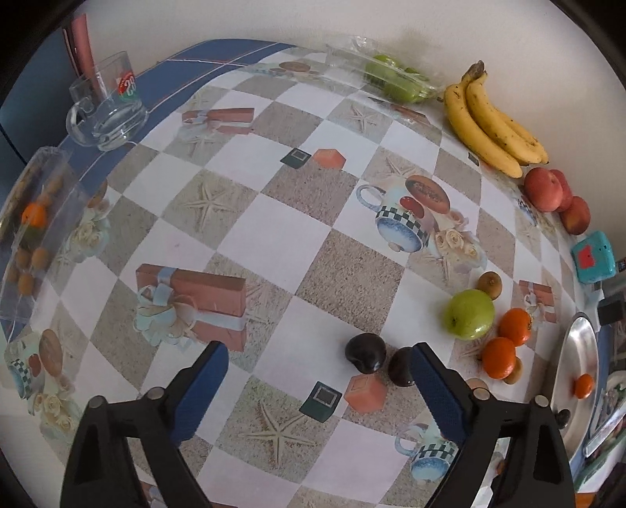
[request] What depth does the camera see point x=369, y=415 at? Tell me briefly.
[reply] Roughly 14.3 cm from the viewpoint.
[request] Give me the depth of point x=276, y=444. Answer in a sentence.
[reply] The depth is 12.9 cm.
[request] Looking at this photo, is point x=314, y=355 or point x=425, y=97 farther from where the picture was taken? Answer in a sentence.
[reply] Point x=425, y=97 sits farther back.
